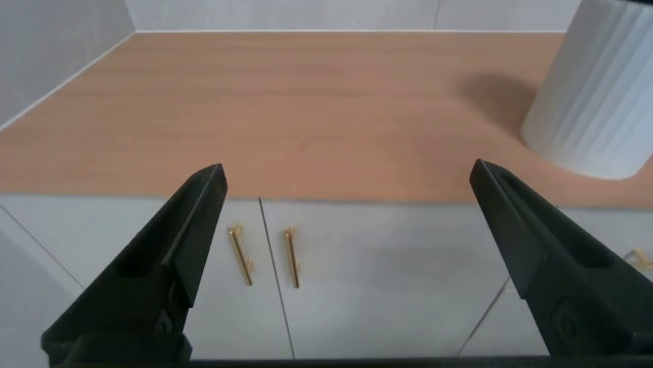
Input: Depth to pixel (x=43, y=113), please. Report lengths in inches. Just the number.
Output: 22.5
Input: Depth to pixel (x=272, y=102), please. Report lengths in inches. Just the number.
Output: 23.2
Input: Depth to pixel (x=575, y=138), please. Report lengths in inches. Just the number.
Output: 16.4
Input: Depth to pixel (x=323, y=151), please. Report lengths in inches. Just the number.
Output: 18.9
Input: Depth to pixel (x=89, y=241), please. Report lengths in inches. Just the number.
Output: 21.4
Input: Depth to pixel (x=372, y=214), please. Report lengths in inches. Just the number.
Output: 17.6
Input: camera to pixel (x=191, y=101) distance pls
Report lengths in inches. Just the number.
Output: 23.4
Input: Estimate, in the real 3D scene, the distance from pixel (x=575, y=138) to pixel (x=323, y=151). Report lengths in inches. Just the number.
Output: 12.9
